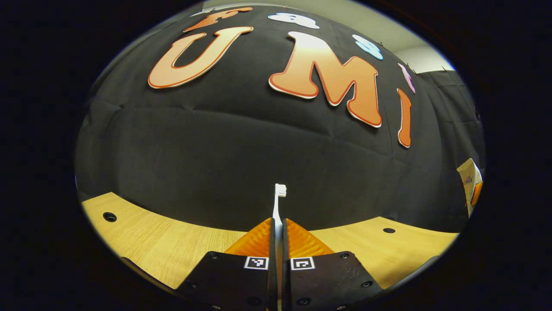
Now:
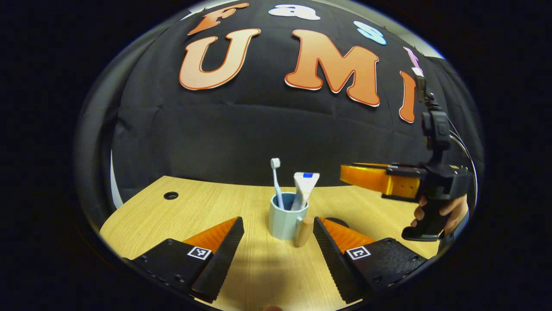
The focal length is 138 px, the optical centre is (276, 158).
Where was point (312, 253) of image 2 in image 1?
out of view
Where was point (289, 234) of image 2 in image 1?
out of view
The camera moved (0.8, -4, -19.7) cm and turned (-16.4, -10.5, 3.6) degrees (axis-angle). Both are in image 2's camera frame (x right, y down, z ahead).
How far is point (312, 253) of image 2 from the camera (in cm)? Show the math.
Match in image 1: out of view, so can't triangulate
Depth ≈ 23.2 cm
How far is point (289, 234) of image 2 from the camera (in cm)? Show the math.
Match in image 1: out of view, so can't triangulate
Depth ≈ 27.0 cm
